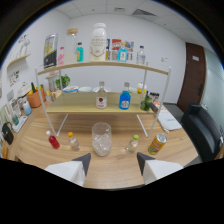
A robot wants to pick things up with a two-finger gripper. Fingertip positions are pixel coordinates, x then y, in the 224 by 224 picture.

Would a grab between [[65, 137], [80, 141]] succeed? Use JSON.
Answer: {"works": true}

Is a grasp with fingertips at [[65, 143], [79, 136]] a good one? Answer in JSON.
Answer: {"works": false, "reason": "blocked"}

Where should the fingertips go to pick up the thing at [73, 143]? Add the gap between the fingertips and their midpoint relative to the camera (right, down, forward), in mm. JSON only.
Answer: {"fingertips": [[65, 137], [79, 142]], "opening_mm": 66, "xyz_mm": [-154, 105, 304]}

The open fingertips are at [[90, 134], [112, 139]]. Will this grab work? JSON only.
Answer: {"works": true}

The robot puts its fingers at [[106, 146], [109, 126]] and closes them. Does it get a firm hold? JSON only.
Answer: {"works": false, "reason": "blocked"}

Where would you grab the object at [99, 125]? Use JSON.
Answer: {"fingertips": [[89, 135], [113, 134]]}

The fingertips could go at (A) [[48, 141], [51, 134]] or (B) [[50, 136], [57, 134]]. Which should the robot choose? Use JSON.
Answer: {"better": "A", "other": "finger_hits_object"}

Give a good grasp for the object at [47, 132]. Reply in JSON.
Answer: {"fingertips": [[49, 142], [52, 133]]}

